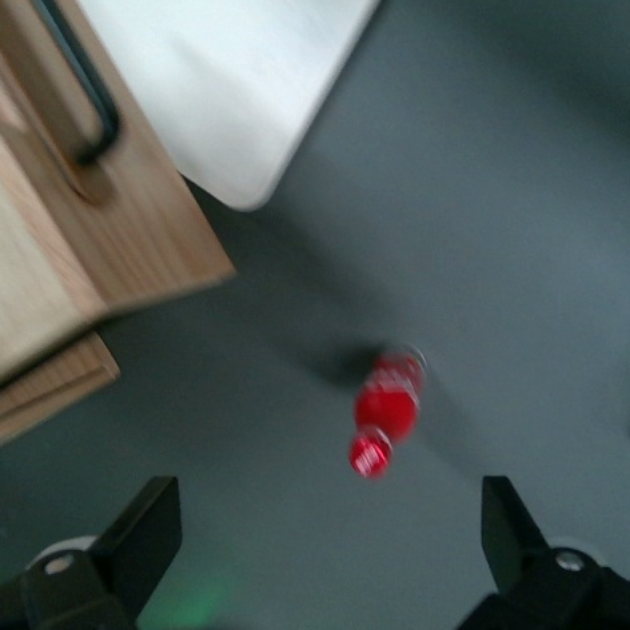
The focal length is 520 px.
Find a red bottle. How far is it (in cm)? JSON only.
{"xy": [387, 399], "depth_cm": 41.3}
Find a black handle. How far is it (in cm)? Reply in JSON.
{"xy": [98, 92], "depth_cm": 27.5}
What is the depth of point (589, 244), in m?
0.47
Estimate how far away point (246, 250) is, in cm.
54.1
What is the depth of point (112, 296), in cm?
25.0
